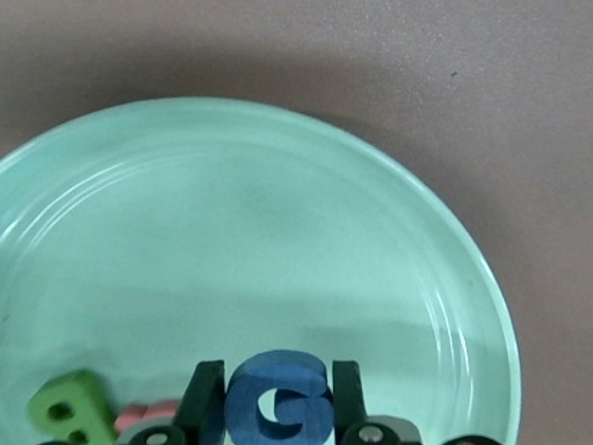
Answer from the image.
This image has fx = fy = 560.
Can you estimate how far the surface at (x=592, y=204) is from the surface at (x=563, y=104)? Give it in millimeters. around 36 millimeters
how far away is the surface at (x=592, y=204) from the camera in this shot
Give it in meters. around 0.183 meters
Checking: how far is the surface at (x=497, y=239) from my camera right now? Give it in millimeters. around 187 millimeters
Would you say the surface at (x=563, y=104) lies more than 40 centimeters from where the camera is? no
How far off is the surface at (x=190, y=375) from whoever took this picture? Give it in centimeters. around 20.2 centimeters
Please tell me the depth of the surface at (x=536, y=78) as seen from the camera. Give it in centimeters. around 17.3 centimeters
